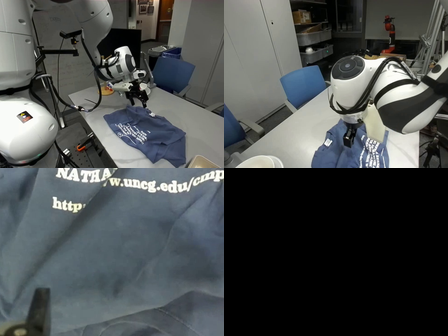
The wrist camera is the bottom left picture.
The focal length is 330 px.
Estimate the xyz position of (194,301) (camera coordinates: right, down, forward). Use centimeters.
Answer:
(8.0, 4.9, 33.7)

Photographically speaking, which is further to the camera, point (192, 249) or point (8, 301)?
point (8, 301)

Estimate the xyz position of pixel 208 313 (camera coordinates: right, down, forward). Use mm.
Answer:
(94, 60, 338)

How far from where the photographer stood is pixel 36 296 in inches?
5.62

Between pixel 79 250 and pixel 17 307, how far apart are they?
122mm

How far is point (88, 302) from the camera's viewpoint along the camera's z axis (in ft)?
1.199

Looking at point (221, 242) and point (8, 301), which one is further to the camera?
point (8, 301)

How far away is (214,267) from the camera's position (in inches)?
12.20

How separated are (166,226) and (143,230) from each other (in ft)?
0.072

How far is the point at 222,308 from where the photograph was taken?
335 millimetres

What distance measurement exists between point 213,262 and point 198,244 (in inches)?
0.82

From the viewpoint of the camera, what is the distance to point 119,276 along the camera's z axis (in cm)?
34.4

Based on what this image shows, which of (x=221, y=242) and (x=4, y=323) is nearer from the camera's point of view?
(x=221, y=242)

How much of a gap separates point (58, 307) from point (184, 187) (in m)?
0.193

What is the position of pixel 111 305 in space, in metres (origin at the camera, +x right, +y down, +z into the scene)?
(-0.002, 0.057, 0.358)

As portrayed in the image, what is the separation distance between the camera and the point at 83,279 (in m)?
0.358

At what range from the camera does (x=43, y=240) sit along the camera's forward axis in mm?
347

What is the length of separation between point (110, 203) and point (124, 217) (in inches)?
0.75

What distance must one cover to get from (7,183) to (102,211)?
10.9 centimetres

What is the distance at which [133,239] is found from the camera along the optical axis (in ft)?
1.073

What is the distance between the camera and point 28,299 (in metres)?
0.391
